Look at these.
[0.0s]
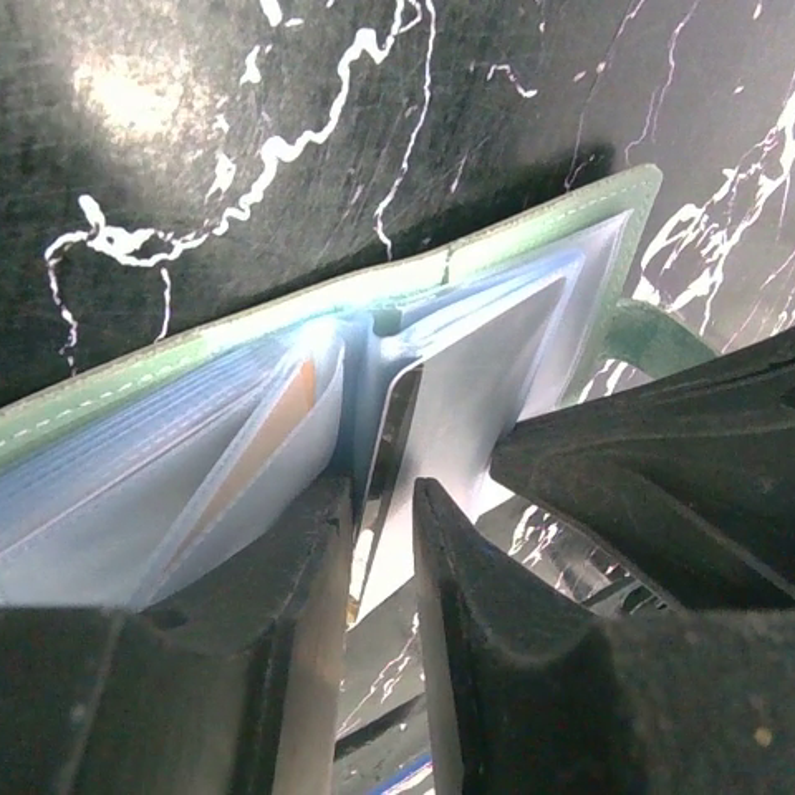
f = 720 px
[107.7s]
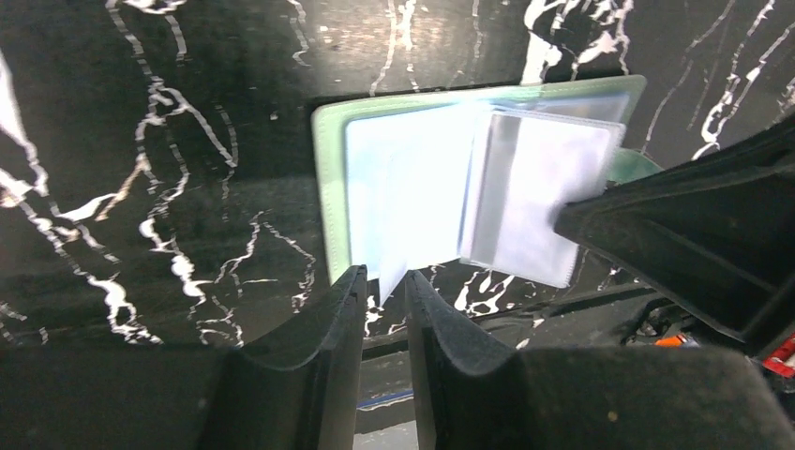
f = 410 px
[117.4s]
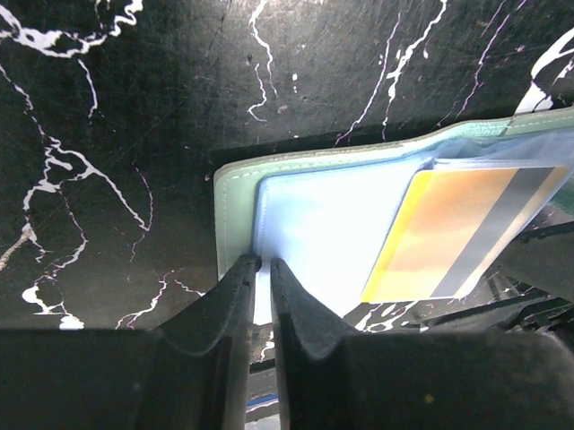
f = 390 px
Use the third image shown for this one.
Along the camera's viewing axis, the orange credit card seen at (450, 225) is 16 cm out.
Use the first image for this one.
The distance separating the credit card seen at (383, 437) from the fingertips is 2 cm.
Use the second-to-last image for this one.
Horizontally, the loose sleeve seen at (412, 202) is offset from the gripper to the right.
